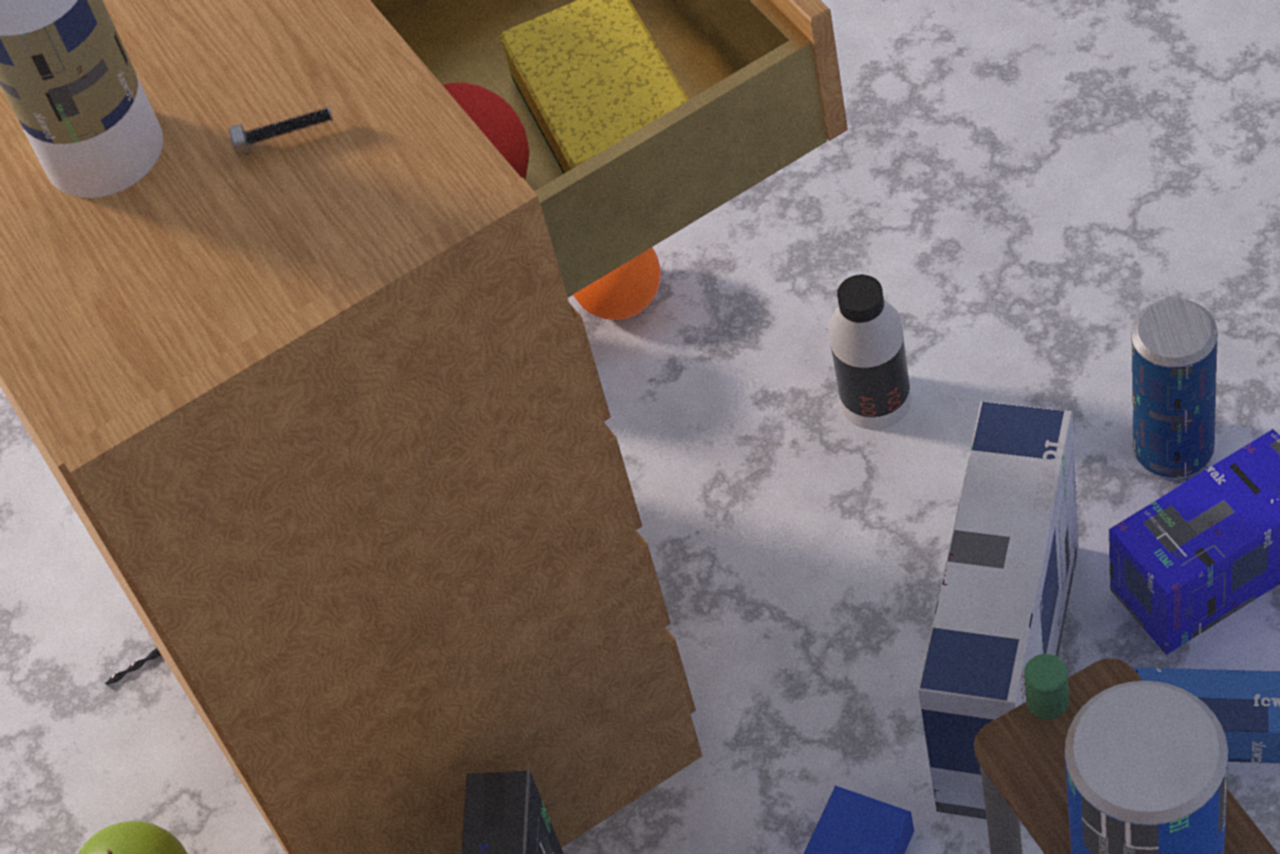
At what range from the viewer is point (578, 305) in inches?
76.47

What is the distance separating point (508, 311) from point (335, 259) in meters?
0.09

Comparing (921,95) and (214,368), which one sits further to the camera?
(921,95)

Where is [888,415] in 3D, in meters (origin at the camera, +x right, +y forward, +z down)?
(0.168, 1.829, -0.008)

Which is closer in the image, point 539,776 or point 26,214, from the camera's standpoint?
point 26,214

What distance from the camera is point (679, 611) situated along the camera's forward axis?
5.851 ft

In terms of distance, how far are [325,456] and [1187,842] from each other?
0.45 meters

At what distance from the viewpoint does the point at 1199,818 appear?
4.063ft

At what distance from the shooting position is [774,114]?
1.36 m

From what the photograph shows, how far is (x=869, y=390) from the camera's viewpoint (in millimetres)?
1803

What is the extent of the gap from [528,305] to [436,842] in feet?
1.41

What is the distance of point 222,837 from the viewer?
1.74m

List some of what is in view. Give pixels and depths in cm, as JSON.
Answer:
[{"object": "box", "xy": [998, 588], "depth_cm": 157.4}, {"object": "sponge", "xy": [589, 76], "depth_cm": 139.9}]

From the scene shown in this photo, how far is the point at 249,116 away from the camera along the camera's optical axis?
132.3 cm

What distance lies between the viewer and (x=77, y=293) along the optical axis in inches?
50.23

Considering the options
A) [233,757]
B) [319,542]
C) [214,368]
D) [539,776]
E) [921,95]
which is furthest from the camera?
[921,95]

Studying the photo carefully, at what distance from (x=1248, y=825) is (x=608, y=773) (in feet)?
1.51

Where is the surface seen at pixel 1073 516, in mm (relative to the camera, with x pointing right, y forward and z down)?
(274, 1711, 57)
